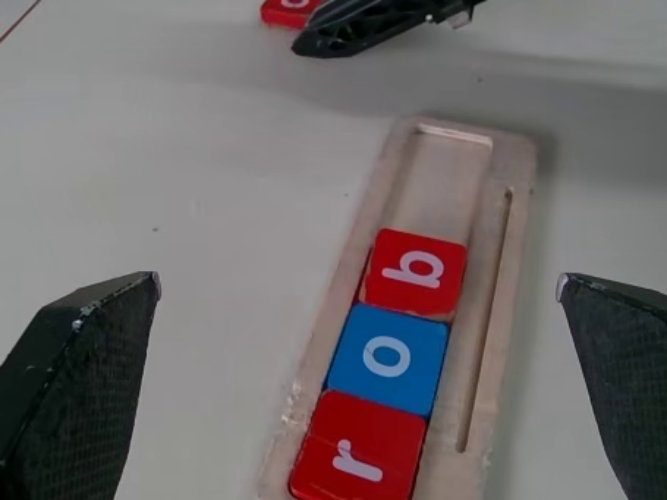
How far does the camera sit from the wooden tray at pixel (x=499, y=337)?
Approximately 183 mm
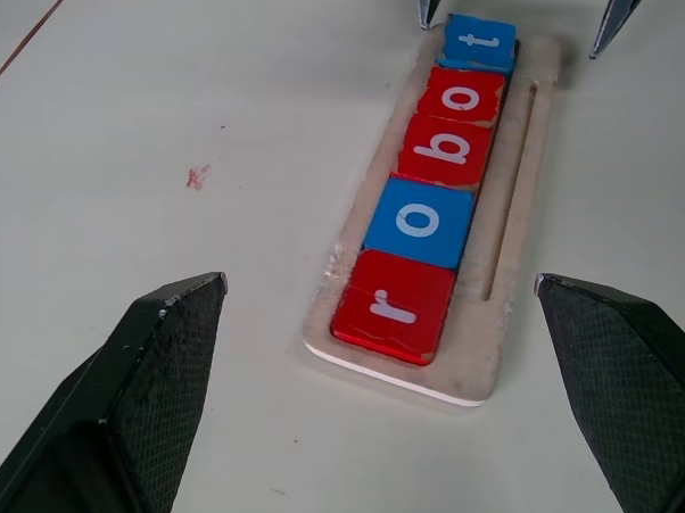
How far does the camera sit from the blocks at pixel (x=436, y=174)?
Approximately 157 mm
